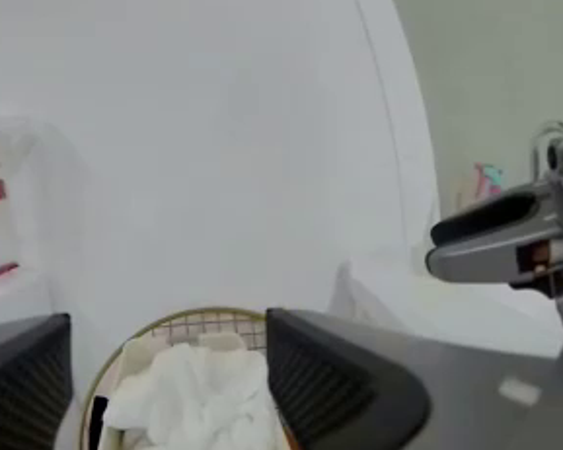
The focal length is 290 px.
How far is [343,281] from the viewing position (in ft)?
2.352

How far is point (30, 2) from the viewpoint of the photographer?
499 millimetres

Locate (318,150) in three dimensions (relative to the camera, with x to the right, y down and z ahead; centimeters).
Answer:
(8.6, -16.0, 66.5)

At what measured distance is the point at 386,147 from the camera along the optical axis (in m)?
0.680

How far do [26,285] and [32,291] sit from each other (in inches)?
1.07

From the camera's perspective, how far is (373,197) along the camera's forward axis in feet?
2.277

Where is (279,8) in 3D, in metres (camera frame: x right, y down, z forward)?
(0.032, -0.501, 0.603)

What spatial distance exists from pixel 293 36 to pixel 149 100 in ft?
1.238

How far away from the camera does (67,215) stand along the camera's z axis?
62.6 centimetres

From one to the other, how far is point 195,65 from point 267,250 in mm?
466

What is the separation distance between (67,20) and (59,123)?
317 mm

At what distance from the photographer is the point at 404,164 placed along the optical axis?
0.689 meters

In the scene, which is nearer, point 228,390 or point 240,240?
point 228,390

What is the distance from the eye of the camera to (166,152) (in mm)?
630

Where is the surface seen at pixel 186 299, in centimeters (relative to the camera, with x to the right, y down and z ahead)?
(-22.1, 18.7, 69.3)

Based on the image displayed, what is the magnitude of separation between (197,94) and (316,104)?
0.893 feet

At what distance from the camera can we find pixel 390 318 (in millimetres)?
490

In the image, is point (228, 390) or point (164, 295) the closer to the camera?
point (228, 390)

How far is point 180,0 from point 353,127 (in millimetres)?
521

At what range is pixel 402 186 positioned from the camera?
2.285ft

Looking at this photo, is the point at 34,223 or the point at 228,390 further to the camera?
the point at 34,223
